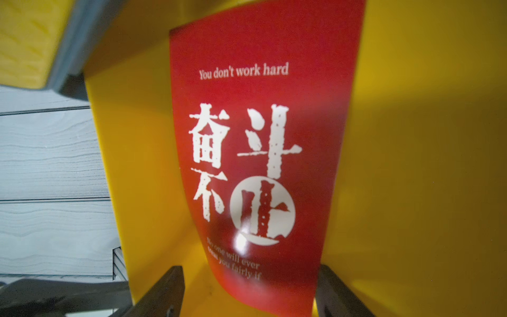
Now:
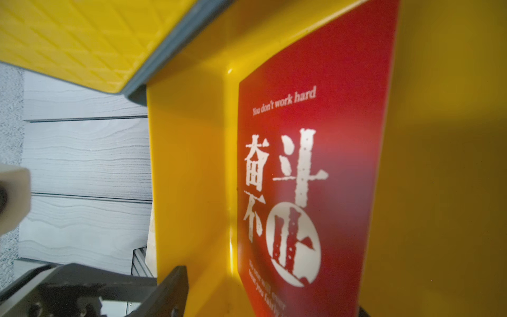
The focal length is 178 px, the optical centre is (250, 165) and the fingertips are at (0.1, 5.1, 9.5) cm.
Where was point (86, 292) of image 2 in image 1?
[42, 309]
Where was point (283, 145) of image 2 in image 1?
[251, 119]
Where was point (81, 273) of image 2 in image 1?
[33, 289]
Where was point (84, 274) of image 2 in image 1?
[37, 289]
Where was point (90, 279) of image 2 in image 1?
[45, 294]
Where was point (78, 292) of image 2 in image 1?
[32, 309]
